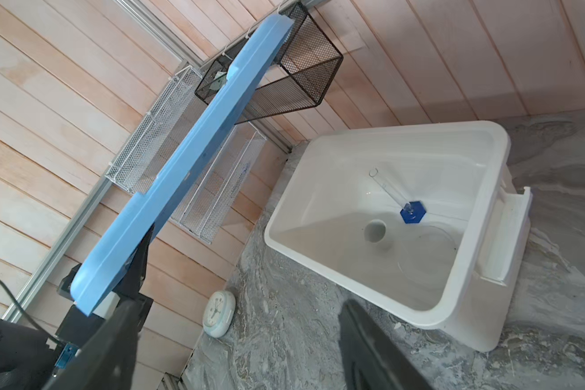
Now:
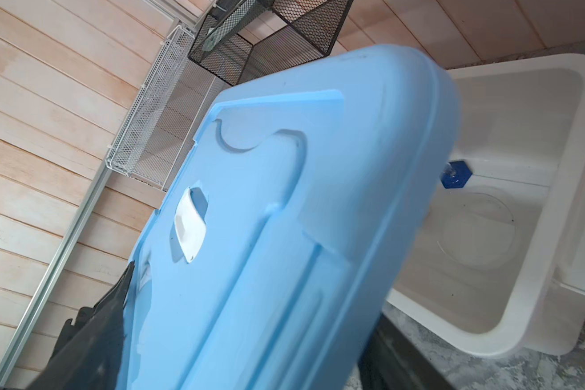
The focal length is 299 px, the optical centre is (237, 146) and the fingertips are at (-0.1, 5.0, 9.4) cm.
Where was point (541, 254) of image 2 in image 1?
[465, 254]
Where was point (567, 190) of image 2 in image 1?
[482, 209]
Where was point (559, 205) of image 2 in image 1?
[477, 219]
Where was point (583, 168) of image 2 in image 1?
[491, 194]
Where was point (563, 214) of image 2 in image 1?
[479, 225]
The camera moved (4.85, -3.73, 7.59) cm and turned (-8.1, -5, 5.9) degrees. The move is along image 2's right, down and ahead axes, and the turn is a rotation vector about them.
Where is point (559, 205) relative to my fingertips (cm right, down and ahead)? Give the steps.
Match in image 1: (477, 219)
Lens distortion: small, but non-square pixels can throw off triangulation
Estimated depth: about 20.5 cm
Right of the camera: about 22.3 cm
Down from the camera: about 3.8 cm
Offset = (right, down, depth) - fingertips = (22.3, 3.8, 20.5) - (-0.1, 5.0, 9.4) = (22.4, -1.2, 11.1) cm
Between the fingers? no
